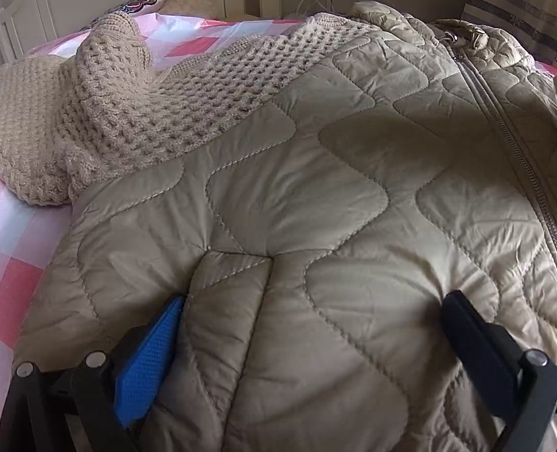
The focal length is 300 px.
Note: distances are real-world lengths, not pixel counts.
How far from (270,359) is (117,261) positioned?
0.07m

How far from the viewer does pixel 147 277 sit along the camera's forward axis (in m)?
0.11

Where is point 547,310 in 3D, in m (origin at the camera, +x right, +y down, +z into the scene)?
(0.113, 0.039, 0.087)

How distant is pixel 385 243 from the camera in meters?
0.12

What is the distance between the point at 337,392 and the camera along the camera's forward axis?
82 millimetres

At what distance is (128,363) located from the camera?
2.74 inches

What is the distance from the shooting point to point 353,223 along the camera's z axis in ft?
0.41

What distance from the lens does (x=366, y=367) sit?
86 mm

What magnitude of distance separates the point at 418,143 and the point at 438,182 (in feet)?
0.11

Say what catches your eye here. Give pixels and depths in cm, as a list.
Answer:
- knit [123, 111]: 17.3 cm
- zip [534, 186]: 13.6 cm
- jacket [318, 164]: 15.0 cm

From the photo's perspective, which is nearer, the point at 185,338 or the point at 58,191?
the point at 185,338

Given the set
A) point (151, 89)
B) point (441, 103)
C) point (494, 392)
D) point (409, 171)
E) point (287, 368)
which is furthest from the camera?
point (151, 89)

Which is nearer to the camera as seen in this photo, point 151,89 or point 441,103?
point 441,103

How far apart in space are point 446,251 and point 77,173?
0.622 ft

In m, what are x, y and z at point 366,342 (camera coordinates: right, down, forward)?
(0.028, 0.039, 0.091)

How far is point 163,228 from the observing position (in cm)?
12.3

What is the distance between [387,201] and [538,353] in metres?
0.09

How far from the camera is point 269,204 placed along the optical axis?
5.24 inches
